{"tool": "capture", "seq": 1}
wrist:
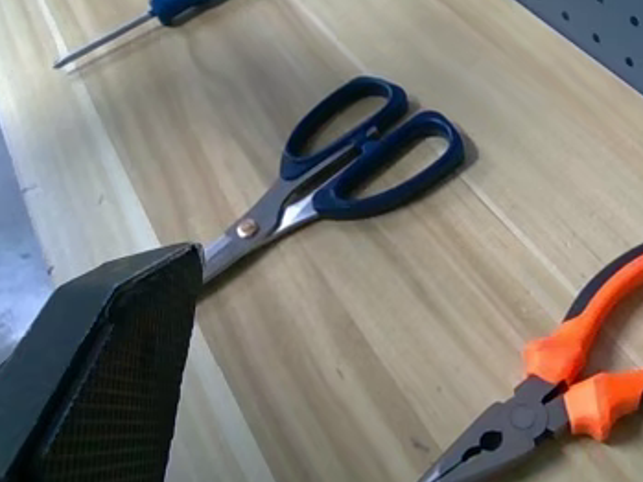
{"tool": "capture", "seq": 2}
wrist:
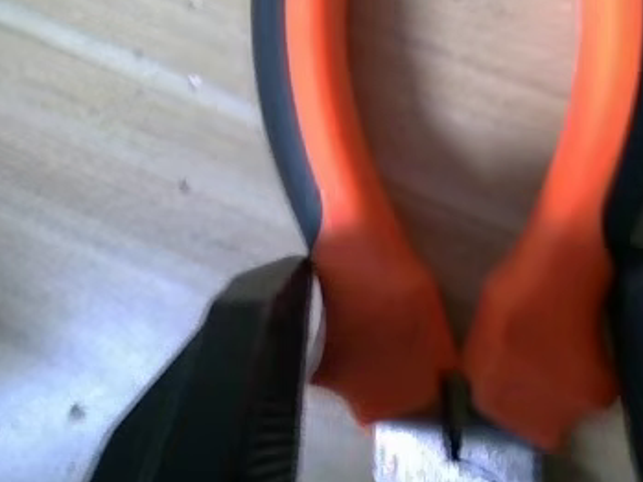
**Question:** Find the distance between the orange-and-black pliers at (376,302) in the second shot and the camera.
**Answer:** 0.094 m

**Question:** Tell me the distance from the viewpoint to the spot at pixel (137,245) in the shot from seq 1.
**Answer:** 0.360 m

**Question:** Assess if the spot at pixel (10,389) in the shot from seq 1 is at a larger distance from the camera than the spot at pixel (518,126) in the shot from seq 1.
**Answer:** No

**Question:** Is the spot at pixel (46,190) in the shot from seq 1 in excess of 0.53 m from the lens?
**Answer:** No

